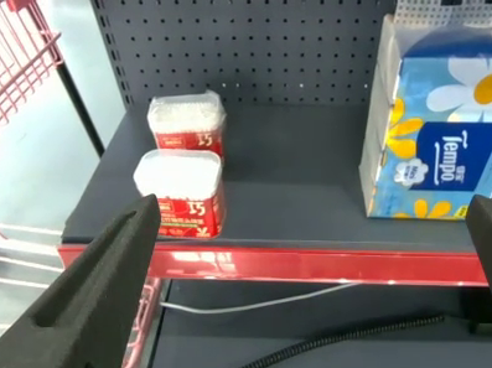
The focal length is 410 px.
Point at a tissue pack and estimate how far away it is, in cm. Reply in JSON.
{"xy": [461, 118], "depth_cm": 39.7}
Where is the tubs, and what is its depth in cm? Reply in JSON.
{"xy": [180, 191], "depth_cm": 43.2}
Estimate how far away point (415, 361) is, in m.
0.83
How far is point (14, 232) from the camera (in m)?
1.17
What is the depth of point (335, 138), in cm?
62.7
